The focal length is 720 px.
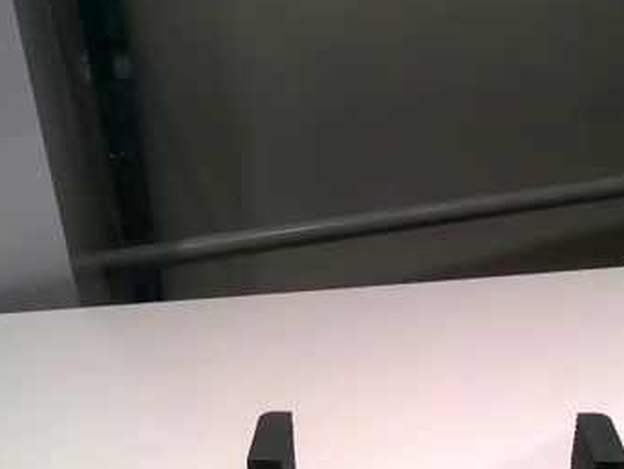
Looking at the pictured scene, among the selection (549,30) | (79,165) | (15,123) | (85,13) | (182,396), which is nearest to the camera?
(182,396)

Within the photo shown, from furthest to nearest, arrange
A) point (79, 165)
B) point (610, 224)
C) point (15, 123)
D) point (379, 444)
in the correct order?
point (610, 224) > point (79, 165) > point (15, 123) > point (379, 444)

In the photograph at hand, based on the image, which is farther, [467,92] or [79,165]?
[467,92]

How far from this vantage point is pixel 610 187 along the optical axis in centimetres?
76.8

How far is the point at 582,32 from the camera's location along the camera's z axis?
896mm

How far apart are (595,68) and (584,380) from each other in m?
0.679

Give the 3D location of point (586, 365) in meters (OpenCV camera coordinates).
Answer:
(0.146, 0.070, 0.368)

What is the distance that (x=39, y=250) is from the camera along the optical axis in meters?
0.503

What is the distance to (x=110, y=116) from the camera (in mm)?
861

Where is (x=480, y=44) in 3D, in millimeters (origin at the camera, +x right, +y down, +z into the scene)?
(211, -238, 882)

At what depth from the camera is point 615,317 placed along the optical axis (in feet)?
1.349

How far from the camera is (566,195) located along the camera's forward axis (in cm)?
75.9

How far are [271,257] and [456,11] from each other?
1.274ft

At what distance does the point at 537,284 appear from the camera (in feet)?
1.521

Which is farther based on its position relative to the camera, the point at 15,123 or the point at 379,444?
the point at 15,123

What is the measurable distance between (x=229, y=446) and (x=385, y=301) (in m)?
0.160

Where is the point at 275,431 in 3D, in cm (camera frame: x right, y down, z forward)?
(-0.8, 4.4, 16.1)

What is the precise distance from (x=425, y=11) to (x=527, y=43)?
0.144 metres

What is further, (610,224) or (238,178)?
(610,224)

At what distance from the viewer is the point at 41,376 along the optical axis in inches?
16.23

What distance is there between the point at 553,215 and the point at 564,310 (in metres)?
0.610

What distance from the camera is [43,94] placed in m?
0.505

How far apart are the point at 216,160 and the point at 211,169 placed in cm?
1.3
